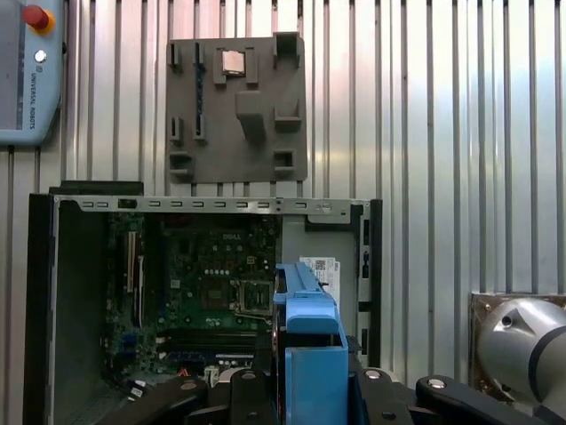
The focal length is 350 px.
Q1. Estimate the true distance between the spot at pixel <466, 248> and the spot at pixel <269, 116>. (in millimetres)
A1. about 360 mm

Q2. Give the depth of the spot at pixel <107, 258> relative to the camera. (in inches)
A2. about 19.9 in

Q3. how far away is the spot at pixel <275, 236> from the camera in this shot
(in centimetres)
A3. about 51.1 cm

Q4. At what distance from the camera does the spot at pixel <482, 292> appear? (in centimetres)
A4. about 53.2 cm

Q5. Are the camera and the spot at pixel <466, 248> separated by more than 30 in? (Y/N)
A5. N

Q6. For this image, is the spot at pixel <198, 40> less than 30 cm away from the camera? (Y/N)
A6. N

